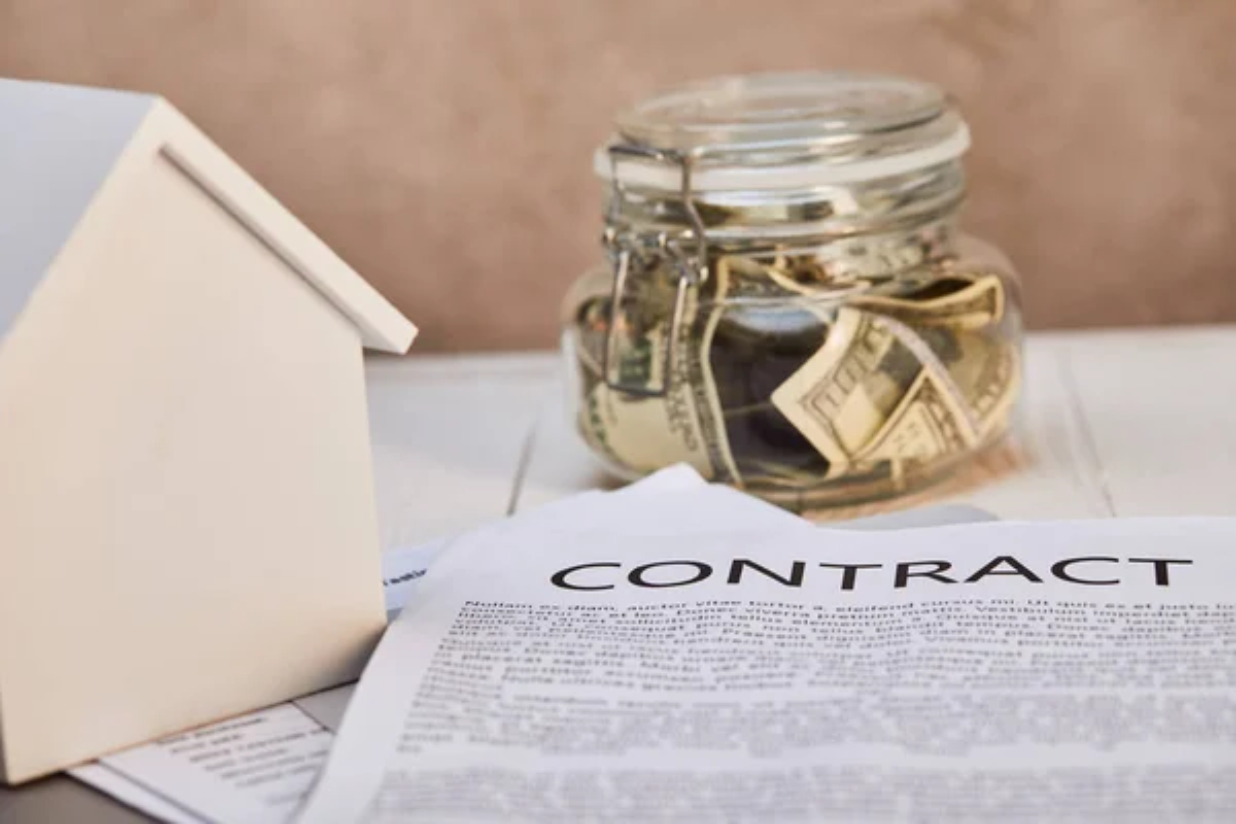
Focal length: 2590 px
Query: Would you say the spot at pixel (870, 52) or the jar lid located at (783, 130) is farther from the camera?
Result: spot at pixel (870, 52)
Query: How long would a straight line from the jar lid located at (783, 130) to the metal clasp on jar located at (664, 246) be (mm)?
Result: 41
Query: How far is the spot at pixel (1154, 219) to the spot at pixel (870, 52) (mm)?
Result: 103
